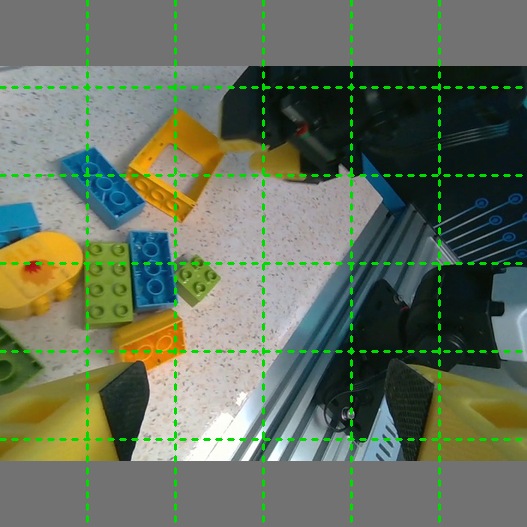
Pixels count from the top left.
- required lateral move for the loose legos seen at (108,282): Left.
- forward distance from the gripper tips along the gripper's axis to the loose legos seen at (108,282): 13.4 cm.
